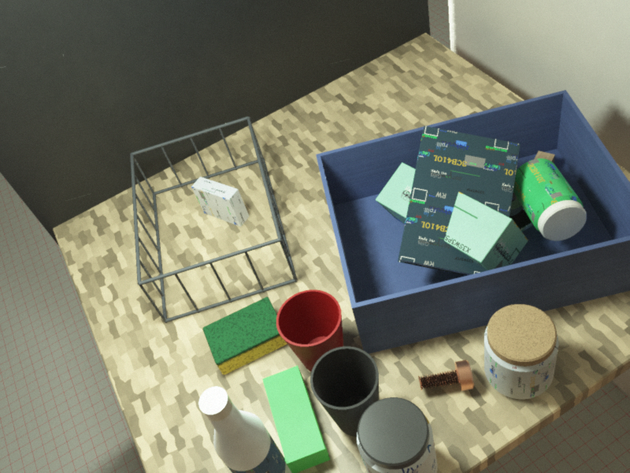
Could you figure out which of the bottle at (x=240, y=436) and the bolt at (x=450, y=378) is farther away?
[A] the bolt [B] the bottle
[A] the bolt

Could you estimate how far the spot at pixel (x=165, y=57) is from the camera?
[A] 74cm [B] 49cm [C] 32cm [D] 112cm
[D] 112cm

200cm: is the block at (x=295, y=420) farther than that from the camera?
[A] No [B] Yes
[A] No

As seen in the photo, which lies farther from the camera: the spot at pixel (x=530, y=176) or the jar at (x=520, y=351)?
[A] the spot at pixel (x=530, y=176) [B] the jar at (x=520, y=351)
[A] the spot at pixel (x=530, y=176)

In the actual world, the bottle at (x=240, y=436) is how far from the block at (x=295, y=420)?
[A] 16cm [B] 29cm
[A] 16cm

